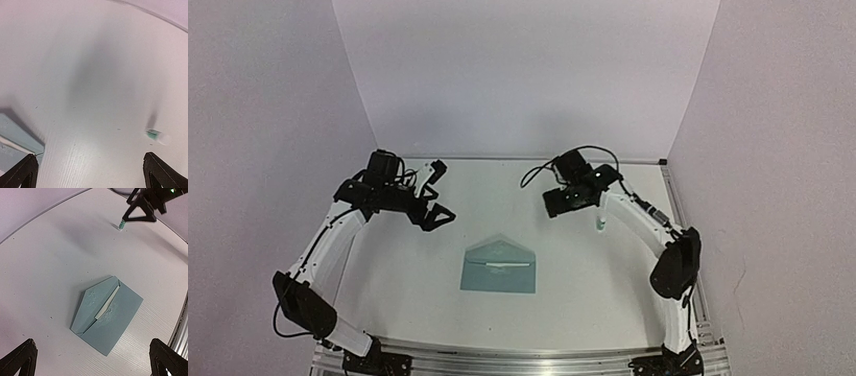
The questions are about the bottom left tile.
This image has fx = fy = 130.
In 3D, how far are the fingertips from the envelope at pixel [118, 320]? Answer in a sentence.
The envelope at pixel [118, 320] lies roughly 30.6 cm from the fingertips.
